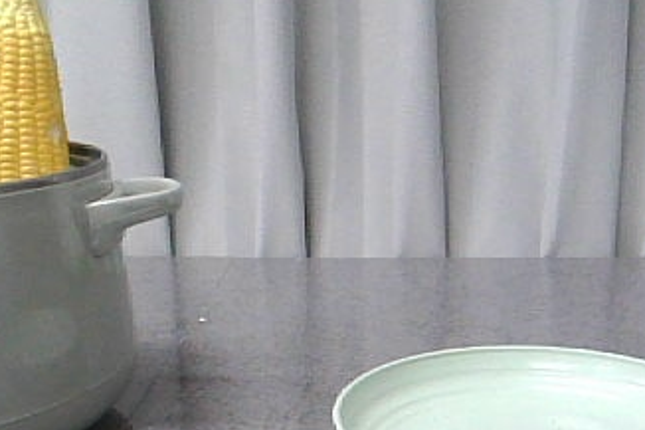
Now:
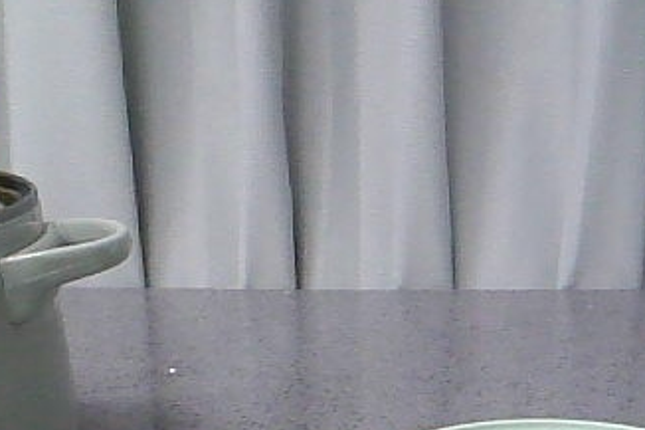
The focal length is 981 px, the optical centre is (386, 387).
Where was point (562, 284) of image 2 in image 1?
[544, 252]
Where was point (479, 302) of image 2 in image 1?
[470, 267]
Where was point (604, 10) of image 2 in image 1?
[579, 8]
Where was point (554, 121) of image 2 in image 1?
[536, 107]
